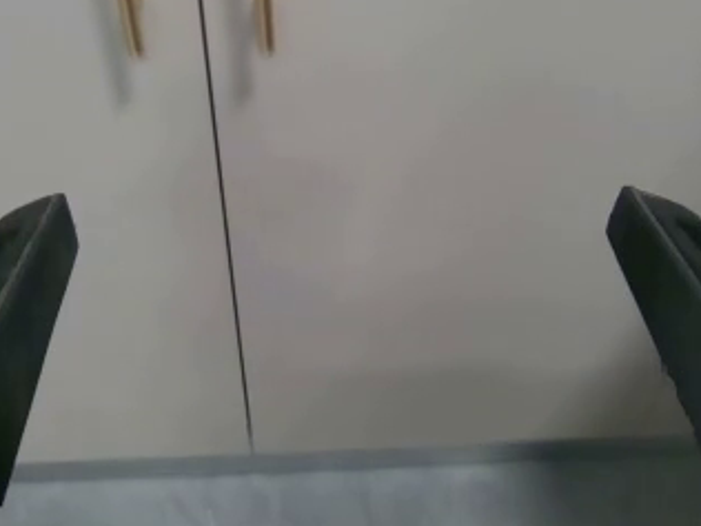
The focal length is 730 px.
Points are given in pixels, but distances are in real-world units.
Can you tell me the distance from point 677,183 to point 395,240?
0.695 ft

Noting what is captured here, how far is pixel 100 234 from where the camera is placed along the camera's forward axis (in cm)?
54.0

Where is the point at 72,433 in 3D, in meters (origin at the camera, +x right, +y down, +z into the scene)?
(-0.274, 0.166, 0.692)

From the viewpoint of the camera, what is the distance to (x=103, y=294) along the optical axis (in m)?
0.579

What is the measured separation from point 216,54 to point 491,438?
480mm

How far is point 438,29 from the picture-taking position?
0.459m

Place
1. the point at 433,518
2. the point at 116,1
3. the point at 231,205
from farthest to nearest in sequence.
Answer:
the point at 433,518, the point at 231,205, the point at 116,1

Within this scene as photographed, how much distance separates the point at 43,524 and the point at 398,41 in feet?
2.076

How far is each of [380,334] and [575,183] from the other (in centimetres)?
20.3

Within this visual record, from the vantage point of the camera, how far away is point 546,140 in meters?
0.522

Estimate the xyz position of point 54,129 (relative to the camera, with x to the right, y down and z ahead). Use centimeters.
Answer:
(-20.3, -9.1, 47.8)

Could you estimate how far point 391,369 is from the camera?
2.191 ft

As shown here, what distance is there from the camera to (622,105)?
50.9 centimetres

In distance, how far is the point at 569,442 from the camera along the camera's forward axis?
2.719ft

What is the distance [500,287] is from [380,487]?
12.47 inches

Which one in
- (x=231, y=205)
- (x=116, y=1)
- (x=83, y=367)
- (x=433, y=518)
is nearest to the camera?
(x=116, y=1)

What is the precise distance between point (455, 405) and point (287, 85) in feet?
1.222

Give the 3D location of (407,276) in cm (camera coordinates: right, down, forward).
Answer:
(4.2, 1.0, 59.4)

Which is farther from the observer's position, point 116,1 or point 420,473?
point 420,473

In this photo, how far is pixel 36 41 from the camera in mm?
437

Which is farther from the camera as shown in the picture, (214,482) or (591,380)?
(214,482)

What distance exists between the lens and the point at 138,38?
41.2 cm

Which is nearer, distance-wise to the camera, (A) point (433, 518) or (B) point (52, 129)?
(B) point (52, 129)
